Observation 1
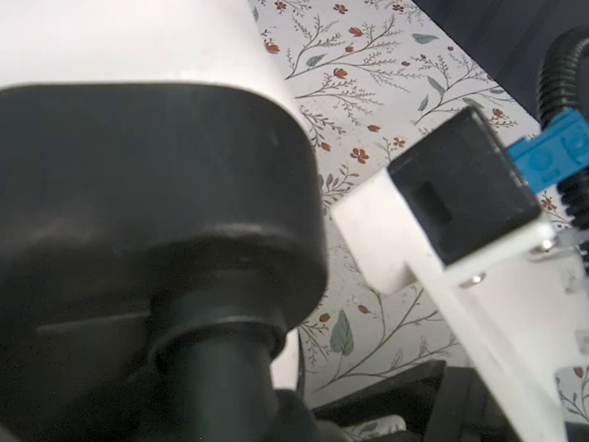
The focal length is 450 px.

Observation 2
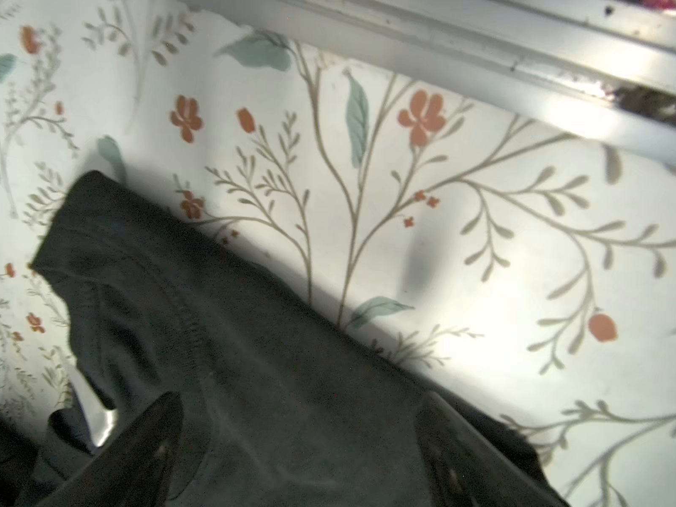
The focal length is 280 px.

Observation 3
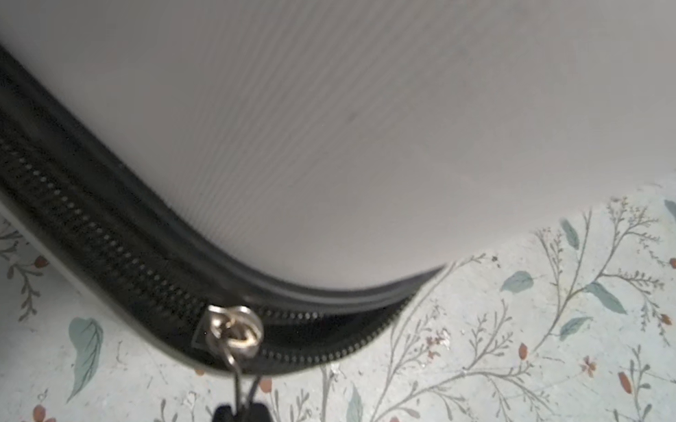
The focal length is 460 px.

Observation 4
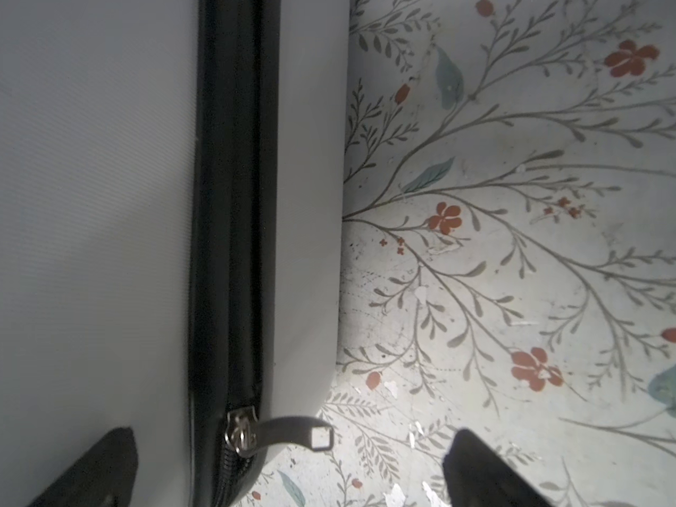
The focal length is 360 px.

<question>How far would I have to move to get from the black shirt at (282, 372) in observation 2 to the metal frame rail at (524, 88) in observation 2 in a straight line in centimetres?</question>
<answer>12.8</answer>
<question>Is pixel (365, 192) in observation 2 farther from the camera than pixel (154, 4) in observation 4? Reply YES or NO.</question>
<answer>YES</answer>
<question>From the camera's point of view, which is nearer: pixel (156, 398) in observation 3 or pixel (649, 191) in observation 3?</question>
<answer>pixel (156, 398) in observation 3</answer>
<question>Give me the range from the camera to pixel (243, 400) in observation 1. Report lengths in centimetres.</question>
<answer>6.8</answer>
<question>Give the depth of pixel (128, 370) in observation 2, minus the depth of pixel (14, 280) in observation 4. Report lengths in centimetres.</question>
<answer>6.0</answer>
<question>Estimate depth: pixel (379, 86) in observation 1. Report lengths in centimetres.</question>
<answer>48.7</answer>
